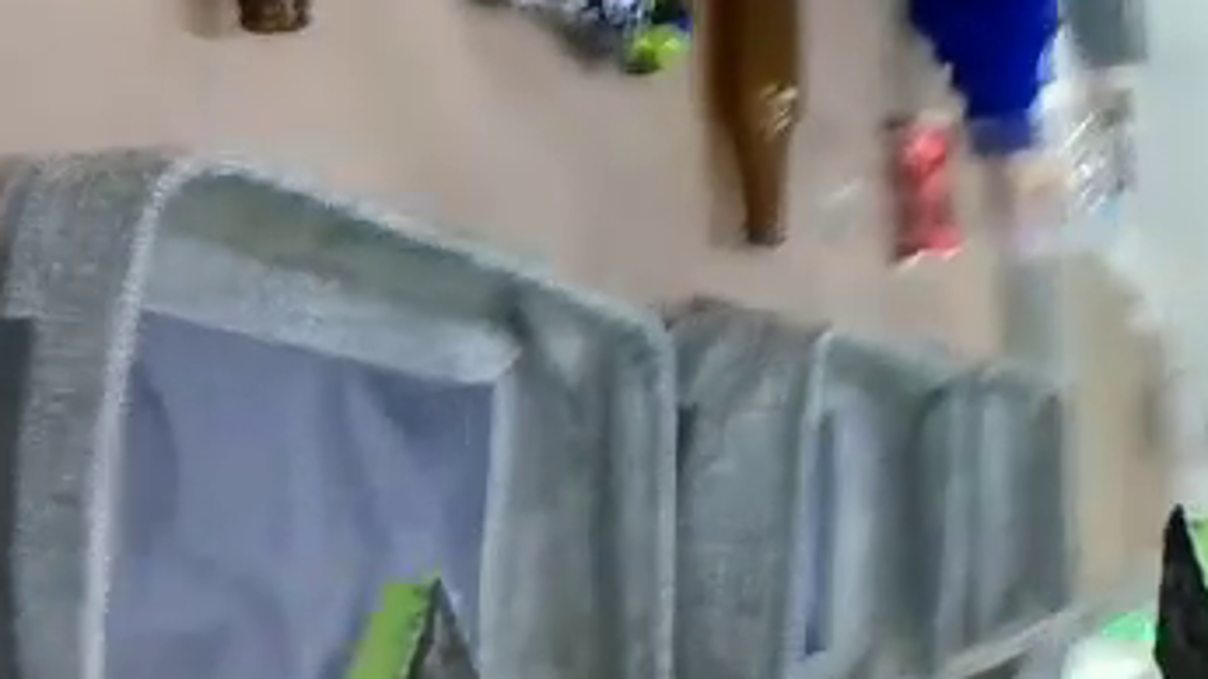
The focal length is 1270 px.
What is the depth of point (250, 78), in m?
0.431
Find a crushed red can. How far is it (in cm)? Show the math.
Pixel: (922, 141)
Edge pixels: (921, 119), (929, 255)
Span in the image = √((929 − 921)² + (255 − 119)²) = 136 px
Actual span ≈ 11.1 cm
Distance = focal length × actual span / span in the image = 1270 × 11.1 / 136 = 103.7 cm
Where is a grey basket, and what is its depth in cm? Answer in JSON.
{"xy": [159, 621], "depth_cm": 35.5}
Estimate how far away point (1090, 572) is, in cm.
224.2
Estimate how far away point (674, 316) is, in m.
0.690
